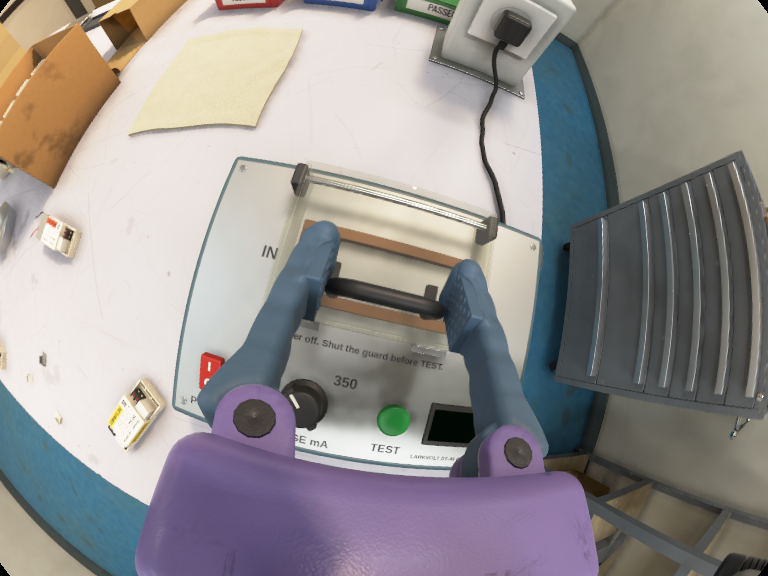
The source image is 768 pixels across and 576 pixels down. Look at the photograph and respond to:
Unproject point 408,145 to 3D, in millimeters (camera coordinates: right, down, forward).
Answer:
(26, -152, 278)

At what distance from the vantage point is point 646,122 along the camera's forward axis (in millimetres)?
931

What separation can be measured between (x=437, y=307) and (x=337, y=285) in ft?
0.142

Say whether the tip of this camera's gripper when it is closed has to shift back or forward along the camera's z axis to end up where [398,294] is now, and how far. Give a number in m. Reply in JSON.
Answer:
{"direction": "back", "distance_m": 0.019}

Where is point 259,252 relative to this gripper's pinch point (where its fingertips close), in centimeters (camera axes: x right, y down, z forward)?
(-8.7, -1.4, 4.0)

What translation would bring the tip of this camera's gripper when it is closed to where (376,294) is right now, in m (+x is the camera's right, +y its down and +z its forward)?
(-0.007, 0.012, -0.021)

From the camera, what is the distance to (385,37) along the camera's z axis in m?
0.297

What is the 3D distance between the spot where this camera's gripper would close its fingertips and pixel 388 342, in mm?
65

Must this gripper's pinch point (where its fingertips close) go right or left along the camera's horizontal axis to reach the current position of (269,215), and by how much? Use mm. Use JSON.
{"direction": "left", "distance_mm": 82}

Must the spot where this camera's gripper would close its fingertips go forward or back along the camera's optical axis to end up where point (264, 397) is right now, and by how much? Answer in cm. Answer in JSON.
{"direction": "back", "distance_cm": 8.0}

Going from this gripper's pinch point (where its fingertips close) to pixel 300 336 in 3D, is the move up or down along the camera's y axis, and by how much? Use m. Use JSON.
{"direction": "down", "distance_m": 0.040}

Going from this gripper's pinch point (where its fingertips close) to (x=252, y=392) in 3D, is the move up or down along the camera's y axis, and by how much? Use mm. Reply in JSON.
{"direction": "down", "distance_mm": 33}

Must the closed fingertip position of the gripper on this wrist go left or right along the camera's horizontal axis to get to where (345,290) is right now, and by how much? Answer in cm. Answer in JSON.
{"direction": "left", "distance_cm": 2.0}

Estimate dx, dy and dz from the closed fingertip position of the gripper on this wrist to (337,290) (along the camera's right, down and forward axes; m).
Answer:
(-0.023, 0.011, -0.019)

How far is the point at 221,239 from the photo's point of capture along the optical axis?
0.172m

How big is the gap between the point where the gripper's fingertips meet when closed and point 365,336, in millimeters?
63

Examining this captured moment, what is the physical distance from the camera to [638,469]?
27.58 inches

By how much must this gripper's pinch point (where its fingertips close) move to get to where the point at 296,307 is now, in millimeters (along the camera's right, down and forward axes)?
(-32, 16, -47)
